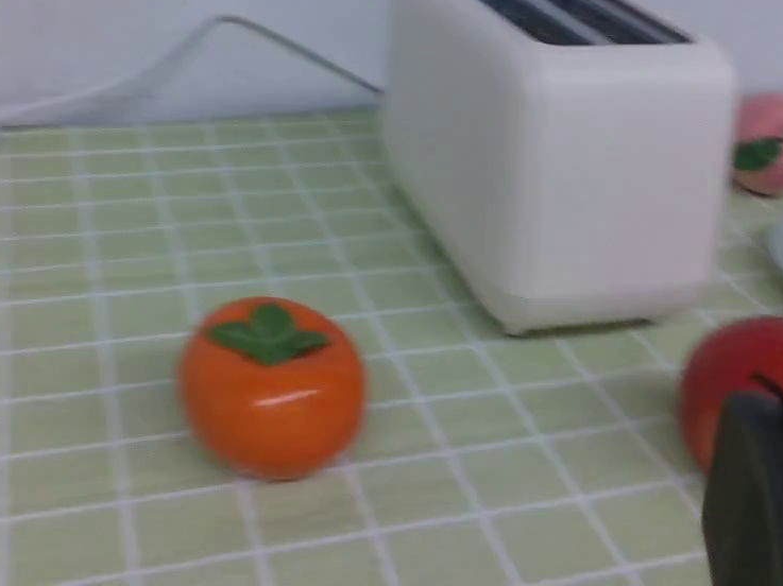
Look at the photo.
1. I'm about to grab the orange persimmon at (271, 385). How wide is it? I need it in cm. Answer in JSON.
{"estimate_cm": 8.0}
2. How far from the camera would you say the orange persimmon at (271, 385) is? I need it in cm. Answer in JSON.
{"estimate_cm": 38.9}
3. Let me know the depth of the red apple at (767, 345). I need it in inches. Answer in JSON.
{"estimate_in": 16.0}
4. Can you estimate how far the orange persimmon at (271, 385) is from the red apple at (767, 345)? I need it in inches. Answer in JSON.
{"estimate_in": 8.2}
